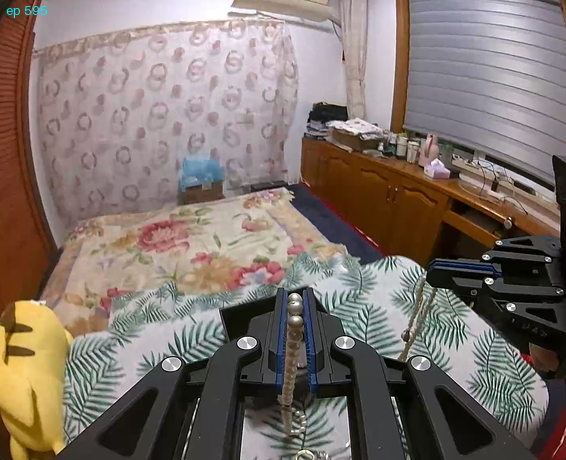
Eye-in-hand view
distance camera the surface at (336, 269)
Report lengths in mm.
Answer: 850 mm
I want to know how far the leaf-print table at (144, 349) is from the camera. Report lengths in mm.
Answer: 279 mm
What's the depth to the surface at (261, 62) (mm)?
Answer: 1730 mm
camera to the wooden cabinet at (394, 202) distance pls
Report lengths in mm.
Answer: 1456 mm
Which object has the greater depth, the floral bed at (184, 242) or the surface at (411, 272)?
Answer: The floral bed at (184, 242)
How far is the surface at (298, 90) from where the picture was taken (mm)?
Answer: 2000 mm
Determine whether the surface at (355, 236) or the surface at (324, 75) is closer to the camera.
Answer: The surface at (355, 236)
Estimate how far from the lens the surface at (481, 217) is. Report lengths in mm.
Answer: 1019 mm
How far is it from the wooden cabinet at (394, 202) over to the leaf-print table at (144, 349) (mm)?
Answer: 1534 mm
